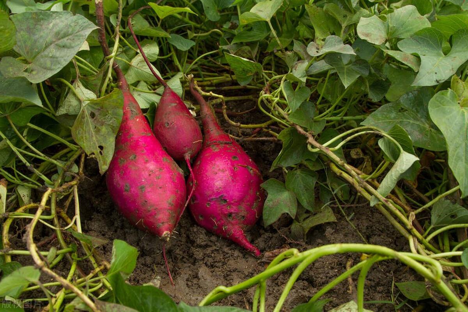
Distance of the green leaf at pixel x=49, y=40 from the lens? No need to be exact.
Approximately 59 centimeters.
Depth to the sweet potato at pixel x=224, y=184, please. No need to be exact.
Approximately 64 centimeters.
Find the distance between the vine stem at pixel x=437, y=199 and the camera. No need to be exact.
Approximately 60 centimeters.
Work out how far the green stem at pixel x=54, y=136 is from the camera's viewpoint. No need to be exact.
Approximately 65 centimeters.
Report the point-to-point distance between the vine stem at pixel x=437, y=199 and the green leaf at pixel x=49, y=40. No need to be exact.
Approximately 36 centimeters.
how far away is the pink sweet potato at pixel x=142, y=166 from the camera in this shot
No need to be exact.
Approximately 63 centimeters.
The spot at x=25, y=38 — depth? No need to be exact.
Approximately 59 centimeters.
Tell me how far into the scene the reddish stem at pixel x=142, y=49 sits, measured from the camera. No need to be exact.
Approximately 68 centimeters.
